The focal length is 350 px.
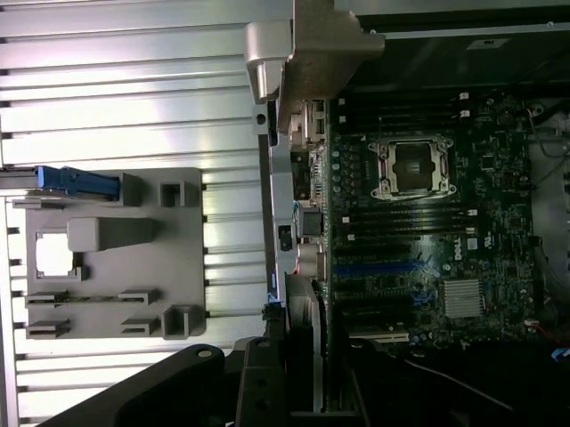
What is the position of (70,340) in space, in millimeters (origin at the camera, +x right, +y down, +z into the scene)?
(-270, 155, 439)

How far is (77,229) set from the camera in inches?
11.45

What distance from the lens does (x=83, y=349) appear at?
439mm

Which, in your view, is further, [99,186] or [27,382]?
[27,382]

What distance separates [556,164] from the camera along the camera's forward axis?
0.426m

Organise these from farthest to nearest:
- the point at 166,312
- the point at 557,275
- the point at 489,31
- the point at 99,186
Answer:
the point at 557,275, the point at 166,312, the point at 99,186, the point at 489,31

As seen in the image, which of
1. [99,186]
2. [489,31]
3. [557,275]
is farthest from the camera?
[557,275]

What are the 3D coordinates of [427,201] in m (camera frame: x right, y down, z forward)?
(0.170, -0.020, 0.415)

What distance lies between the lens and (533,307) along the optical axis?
1.368ft

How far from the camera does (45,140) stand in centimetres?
43.9

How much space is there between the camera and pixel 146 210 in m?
0.432

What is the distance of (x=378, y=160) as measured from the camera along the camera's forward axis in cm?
41.3

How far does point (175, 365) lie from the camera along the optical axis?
0.308ft

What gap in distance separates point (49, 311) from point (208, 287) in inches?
7.80

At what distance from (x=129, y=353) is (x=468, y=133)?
497mm

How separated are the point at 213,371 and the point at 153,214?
36.5cm

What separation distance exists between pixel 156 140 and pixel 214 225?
129 mm

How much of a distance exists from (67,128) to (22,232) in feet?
0.471

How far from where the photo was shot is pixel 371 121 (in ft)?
1.359

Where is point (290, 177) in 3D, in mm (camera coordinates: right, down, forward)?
(5, -31, 268)

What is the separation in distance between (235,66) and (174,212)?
0.196m

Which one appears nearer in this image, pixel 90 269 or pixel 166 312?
pixel 166 312

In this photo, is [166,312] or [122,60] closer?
[166,312]
